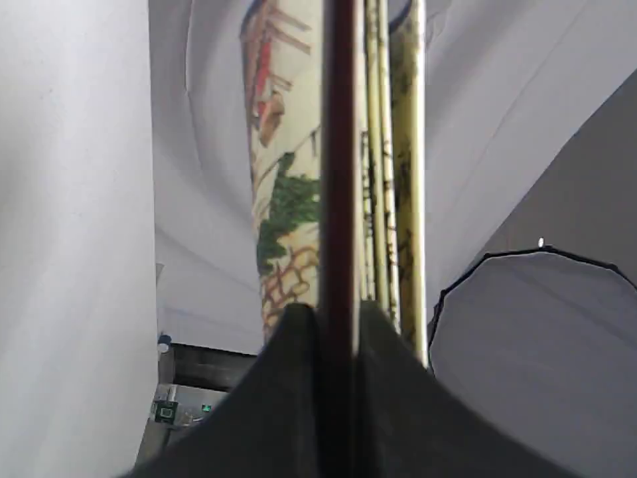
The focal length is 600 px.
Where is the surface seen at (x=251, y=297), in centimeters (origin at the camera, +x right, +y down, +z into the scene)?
(-22.1, 19.4, 199.1)

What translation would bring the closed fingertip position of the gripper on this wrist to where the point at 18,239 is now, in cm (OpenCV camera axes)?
(-11.9, -2.2, 11.2)

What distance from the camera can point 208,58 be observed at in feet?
4.175

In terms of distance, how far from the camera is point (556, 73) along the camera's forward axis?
131.6cm

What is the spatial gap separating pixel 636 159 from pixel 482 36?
1.638m

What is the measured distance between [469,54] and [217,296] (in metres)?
1.127

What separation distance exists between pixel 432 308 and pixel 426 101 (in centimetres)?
89.8

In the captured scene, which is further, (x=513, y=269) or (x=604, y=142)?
(x=604, y=142)

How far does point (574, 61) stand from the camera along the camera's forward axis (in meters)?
1.292

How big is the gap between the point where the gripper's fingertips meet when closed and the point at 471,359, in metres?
1.952

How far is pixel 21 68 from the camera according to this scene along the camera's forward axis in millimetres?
204

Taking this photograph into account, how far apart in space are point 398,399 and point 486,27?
4.118 feet

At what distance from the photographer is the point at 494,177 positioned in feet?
5.259

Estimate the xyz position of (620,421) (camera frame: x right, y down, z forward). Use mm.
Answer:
(921, 556, 1876)

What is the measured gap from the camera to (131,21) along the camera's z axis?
32.6 centimetres

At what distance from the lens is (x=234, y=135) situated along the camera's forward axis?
144.5 cm

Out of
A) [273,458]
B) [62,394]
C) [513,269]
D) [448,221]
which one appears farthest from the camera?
[513,269]

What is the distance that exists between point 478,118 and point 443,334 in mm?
860

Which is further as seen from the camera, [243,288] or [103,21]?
[243,288]

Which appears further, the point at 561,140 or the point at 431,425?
the point at 561,140

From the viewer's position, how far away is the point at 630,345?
1.963m

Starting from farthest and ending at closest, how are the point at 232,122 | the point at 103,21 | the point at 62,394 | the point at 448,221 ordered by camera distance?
the point at 448,221 > the point at 232,122 > the point at 62,394 > the point at 103,21

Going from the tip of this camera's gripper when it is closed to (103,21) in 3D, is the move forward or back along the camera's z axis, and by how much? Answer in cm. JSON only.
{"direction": "forward", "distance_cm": 15.7}

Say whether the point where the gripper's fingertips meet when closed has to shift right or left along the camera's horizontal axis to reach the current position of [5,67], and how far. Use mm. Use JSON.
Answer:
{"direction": "left", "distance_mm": 103}

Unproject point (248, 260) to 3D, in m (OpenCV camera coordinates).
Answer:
(-0.214, 0.065, 1.832)

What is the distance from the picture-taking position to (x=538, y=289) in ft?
6.716

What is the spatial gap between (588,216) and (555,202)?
0.203m
